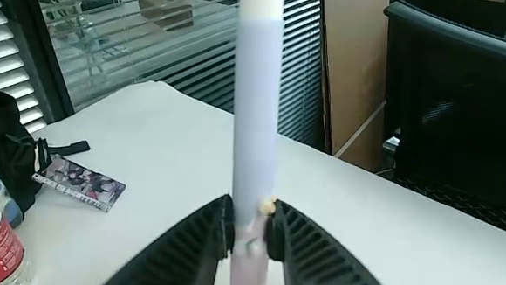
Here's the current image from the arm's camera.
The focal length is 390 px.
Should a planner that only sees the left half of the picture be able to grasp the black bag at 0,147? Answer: Yes
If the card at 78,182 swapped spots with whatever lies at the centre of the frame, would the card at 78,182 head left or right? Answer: Right
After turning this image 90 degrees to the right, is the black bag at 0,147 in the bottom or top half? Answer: Top
